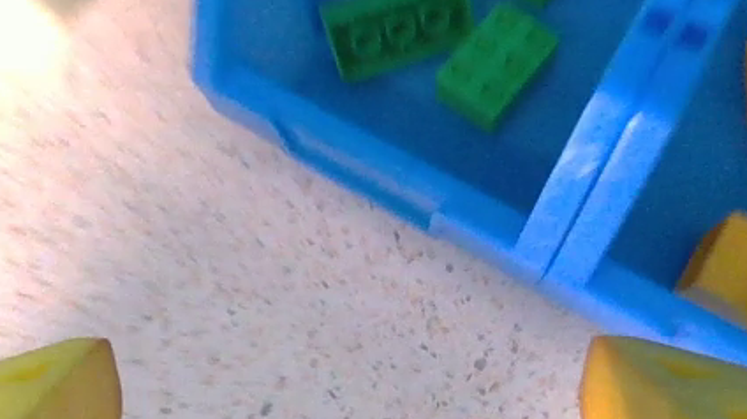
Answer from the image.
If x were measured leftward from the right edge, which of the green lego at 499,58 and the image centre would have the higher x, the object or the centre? The centre
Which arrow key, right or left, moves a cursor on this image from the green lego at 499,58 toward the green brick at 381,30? Left
